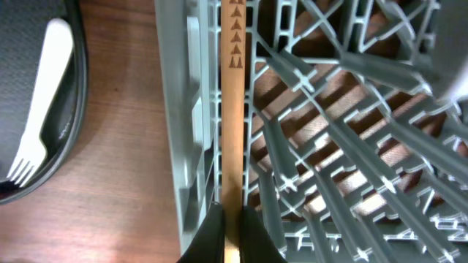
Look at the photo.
The side-to-side move that centers the gripper on the shallow black tray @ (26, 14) is 15.4 centimetres to the left.
The side-to-side move that centers the gripper on the cream fork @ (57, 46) is 13.2 centimetres to the left.
Seen from the wrist camera, the cream fork sits off the gripper axis vertically, at 5.6 centimetres up.
The gripper's remaining advance to be level with the shallow black tray is 12.3 centimetres.
Projected onto the approach axis, the distance from the fingertips to the cream fork comes to 11.4 centimetres.
